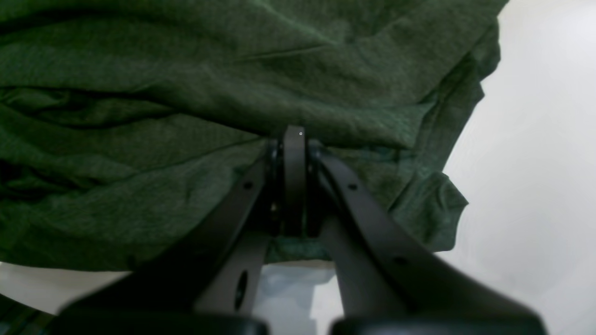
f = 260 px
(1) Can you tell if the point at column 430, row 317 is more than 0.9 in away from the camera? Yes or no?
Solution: Yes.
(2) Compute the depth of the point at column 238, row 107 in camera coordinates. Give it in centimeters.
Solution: Approx. 13.5 cm.
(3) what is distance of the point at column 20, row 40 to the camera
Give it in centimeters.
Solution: Approx. 12.8 cm.
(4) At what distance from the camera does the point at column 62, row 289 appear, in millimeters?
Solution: Approx. 166 mm.
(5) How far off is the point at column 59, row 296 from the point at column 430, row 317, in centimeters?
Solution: Approx. 22.9 cm.
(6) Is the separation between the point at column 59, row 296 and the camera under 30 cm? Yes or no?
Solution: Yes.
